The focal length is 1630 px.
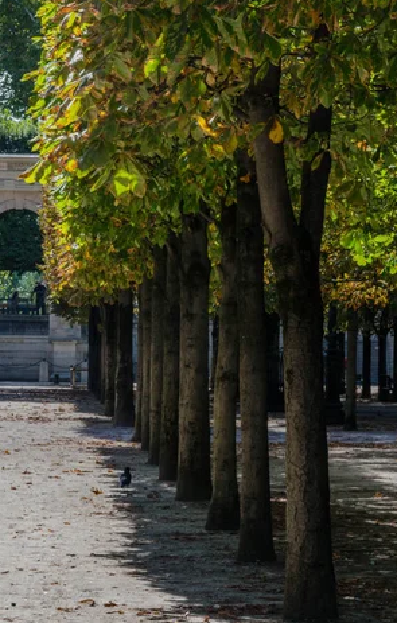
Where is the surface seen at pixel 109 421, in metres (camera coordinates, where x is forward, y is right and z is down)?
(40.89, -2.23, 2.77)

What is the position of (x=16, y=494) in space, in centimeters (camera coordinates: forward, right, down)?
(2090, -233, 234)

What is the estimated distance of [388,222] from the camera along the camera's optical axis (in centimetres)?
2202

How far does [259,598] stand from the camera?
485 inches

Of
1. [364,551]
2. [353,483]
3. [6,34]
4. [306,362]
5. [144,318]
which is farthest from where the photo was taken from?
[6,34]

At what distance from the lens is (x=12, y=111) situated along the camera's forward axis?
68763 mm

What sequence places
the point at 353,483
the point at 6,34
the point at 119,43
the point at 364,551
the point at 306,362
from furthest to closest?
the point at 6,34 → the point at 353,483 → the point at 364,551 → the point at 306,362 → the point at 119,43

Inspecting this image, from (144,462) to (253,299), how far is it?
12889 millimetres

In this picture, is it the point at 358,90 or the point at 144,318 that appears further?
the point at 144,318

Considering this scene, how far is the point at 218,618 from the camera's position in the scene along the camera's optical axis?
1128 centimetres

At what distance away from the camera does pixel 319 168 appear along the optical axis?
12020 mm

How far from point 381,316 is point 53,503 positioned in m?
26.8

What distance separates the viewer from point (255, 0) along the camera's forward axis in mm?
11289

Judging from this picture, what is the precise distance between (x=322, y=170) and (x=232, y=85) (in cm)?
94

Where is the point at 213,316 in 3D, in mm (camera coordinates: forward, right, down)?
(45881, 416, 151)

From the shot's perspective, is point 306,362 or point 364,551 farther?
point 364,551

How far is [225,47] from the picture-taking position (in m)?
9.46

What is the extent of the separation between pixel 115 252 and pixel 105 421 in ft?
55.7

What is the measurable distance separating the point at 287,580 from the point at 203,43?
4.59 m

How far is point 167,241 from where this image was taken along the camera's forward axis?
909 inches

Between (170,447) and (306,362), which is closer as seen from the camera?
(306,362)

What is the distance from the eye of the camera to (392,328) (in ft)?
167

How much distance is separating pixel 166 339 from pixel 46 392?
3798cm
